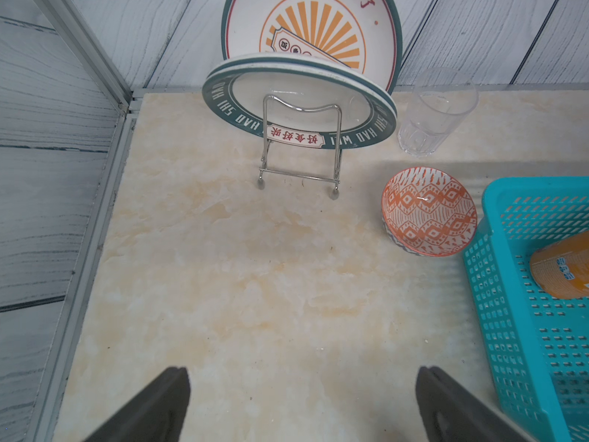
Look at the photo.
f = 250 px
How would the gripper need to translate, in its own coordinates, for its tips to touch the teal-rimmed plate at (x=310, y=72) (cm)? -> 1.1 right, 10.3 up and 14.1 forward
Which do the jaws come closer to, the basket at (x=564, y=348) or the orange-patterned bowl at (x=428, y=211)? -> orange-patterned bowl
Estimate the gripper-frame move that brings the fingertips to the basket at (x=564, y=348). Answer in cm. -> 32.5 right, 16.3 down and 14.5 forward
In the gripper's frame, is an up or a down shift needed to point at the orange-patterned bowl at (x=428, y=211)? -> down
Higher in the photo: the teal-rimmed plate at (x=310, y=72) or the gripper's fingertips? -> the teal-rimmed plate at (x=310, y=72)
